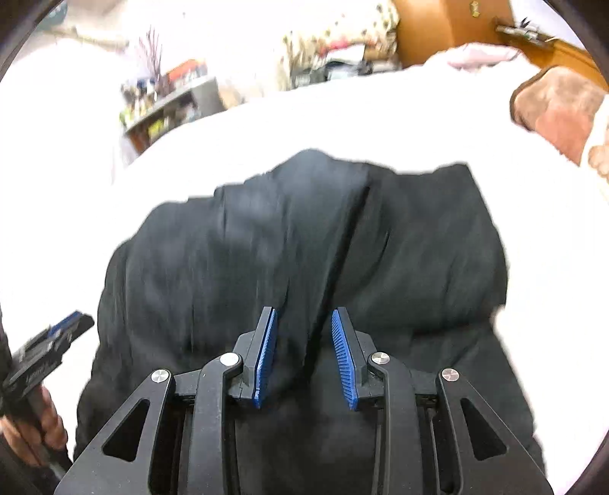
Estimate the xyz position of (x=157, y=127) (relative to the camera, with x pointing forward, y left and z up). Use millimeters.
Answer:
(1288, 1076, 949)

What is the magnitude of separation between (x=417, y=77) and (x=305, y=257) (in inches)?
37.15

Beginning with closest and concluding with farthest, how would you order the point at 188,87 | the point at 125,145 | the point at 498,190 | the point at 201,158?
the point at 498,190, the point at 201,158, the point at 188,87, the point at 125,145

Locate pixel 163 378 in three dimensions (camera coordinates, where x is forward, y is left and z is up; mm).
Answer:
(62, 48, -43)

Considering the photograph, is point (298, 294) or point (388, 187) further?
point (388, 187)

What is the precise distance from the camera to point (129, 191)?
0.557 meters

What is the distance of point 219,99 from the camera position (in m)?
1.402

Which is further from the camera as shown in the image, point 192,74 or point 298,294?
point 192,74

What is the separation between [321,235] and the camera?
0.171m

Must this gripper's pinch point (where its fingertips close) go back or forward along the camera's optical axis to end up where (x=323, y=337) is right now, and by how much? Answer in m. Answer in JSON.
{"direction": "forward", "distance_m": 0.029}

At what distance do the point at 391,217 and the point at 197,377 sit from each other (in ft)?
0.553

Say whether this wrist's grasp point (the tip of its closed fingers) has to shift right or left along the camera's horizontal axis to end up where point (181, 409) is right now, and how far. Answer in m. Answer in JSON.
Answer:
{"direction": "left", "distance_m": 0.044}

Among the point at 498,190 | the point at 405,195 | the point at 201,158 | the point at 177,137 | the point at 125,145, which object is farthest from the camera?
the point at 125,145

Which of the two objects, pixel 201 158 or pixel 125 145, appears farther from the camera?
pixel 125 145

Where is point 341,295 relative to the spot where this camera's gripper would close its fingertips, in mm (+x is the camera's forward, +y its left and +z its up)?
(31, -26, 9)

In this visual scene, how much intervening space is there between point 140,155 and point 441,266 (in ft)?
6.620

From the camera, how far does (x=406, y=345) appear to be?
0.141 m

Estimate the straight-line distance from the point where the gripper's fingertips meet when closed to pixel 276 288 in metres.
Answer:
0.042

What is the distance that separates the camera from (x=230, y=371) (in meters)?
0.071

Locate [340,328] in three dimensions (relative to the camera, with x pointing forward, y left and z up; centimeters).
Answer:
(10.4, -1.7, -3.3)

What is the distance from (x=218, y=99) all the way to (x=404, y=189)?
5.891ft

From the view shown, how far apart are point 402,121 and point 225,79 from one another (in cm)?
167.4

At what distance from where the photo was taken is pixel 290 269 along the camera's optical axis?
0.551 ft

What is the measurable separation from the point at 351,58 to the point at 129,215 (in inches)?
56.91

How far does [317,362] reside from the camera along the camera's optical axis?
0.151m

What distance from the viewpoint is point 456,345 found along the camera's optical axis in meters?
0.127

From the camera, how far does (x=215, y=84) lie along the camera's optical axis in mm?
1351
